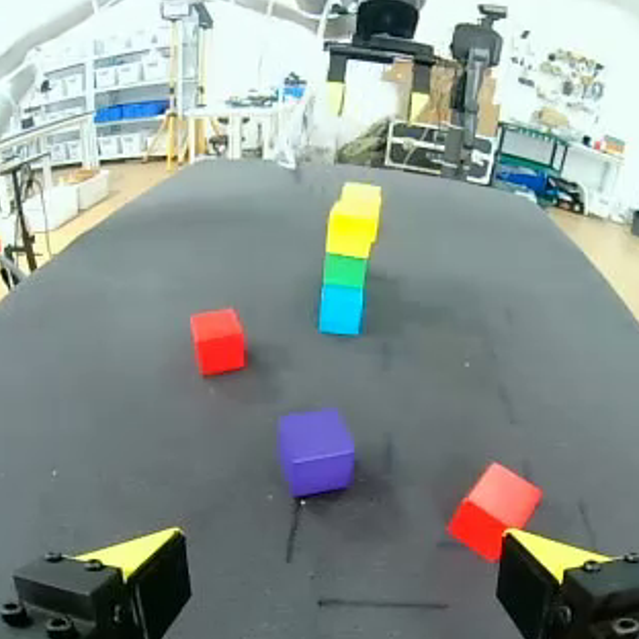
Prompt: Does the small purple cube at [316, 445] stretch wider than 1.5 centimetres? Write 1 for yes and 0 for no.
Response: 1

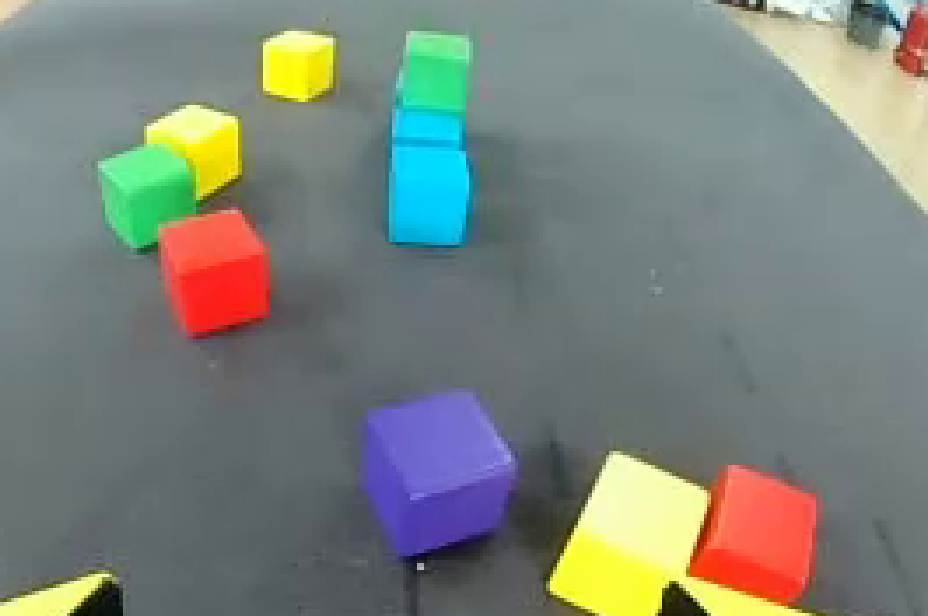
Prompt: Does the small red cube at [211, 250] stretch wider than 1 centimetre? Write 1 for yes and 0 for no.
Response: 1

